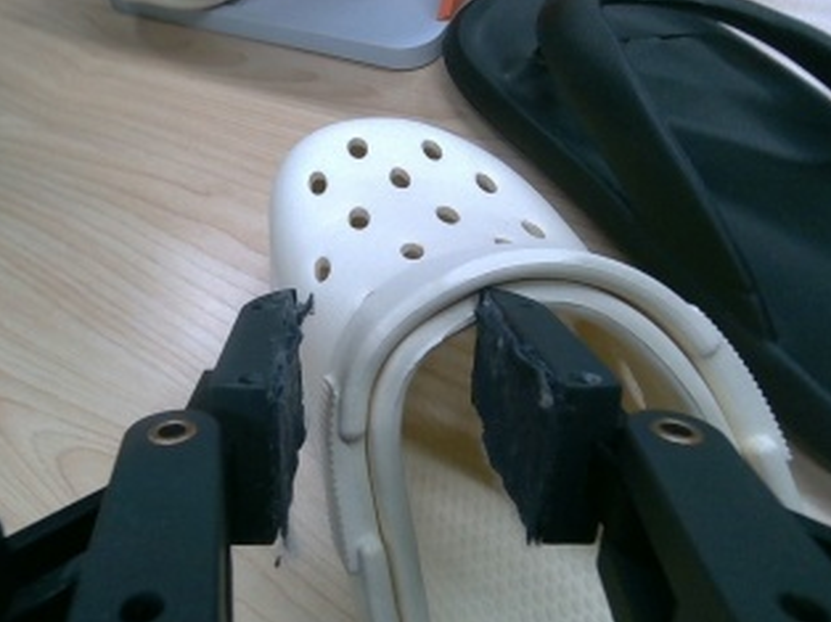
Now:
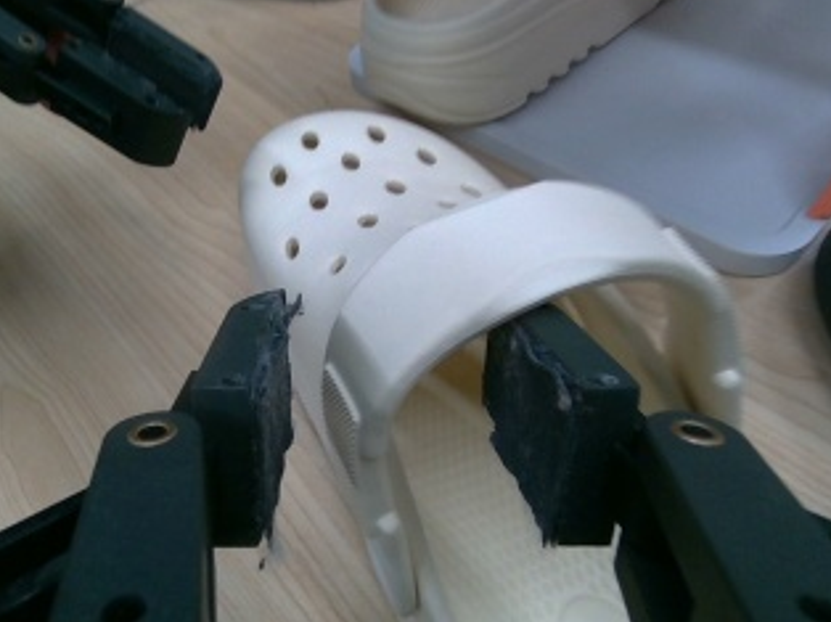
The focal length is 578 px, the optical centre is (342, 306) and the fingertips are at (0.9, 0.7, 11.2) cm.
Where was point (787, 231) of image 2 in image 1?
[425, 29]
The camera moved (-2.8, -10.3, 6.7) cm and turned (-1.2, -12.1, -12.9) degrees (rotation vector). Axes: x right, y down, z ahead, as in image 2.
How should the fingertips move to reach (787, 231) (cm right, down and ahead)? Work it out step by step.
In image 1: (425, 29)
Lens distortion: small
With the camera's turn undone = (425, 29) rotated by (1.2, 12.1, 12.9) degrees = (624, 37)
Parallax in y = 37 - 231 = -194 px
Pixels from centre = 37 - 306 = -269 px
Depth = (focal length × move down - pixels from centre × move ahead) / parallax = (578 × (-10.3) - (-269) × 6.7) / (-194) = (-5953.4 - (-1802.3)) / (-194) = -4151.1 / (-194) = 21.4 cm
Right of the camera ≈ 16.7 cm
Down from the camera ≈ -2.8 cm
From the fingertips = (right, down, depth) - fingertips = (16.7, -2.8, 21.4) - (0.9, 0.7, 11.2) = (15.8, -3.5, 10.2) cm
Between the fingers? no
